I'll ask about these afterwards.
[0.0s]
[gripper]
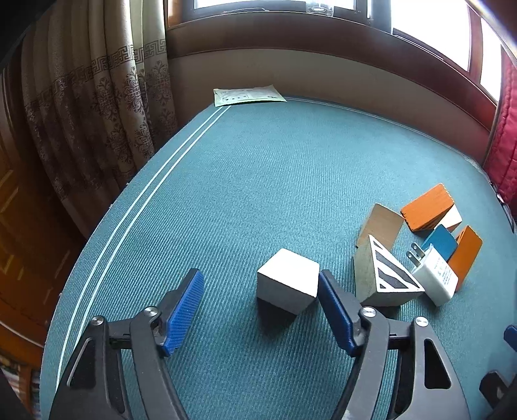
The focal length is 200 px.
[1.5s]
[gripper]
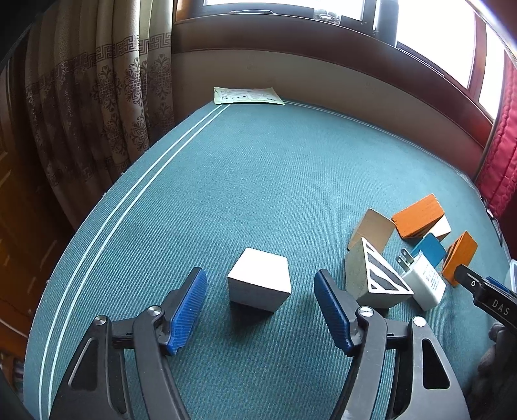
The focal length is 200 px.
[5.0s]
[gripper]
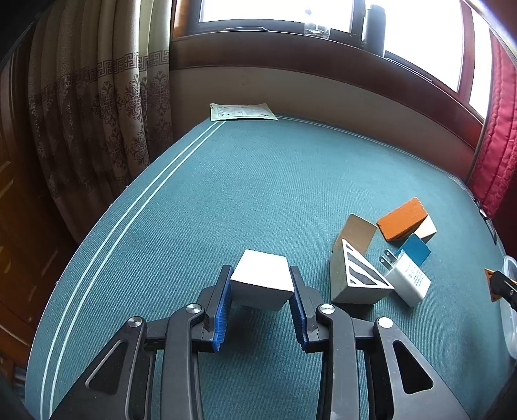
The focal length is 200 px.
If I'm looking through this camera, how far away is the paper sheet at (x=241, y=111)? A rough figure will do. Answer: 406 millimetres
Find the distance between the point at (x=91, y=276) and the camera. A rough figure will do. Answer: 122 millimetres
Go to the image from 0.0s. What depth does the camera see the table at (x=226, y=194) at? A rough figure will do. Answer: 181 millimetres
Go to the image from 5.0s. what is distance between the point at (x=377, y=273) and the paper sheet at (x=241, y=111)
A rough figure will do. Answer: 421 millimetres
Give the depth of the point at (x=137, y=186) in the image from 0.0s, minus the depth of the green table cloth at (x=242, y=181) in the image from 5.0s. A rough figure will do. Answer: -42 millimetres
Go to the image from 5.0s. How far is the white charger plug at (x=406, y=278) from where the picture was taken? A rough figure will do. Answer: 128 millimetres
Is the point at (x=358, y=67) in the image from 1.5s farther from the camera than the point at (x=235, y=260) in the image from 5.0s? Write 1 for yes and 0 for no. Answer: 1
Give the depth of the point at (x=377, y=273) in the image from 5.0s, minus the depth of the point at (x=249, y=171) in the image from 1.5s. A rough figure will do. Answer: -83 millimetres
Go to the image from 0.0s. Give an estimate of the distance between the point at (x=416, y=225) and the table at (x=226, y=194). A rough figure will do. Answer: 190 millimetres
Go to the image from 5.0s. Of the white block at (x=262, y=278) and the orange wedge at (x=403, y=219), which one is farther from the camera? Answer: The orange wedge
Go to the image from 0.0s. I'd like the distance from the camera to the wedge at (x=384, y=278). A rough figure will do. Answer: 96 millimetres
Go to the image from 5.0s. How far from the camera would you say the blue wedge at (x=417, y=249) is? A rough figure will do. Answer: 150 millimetres
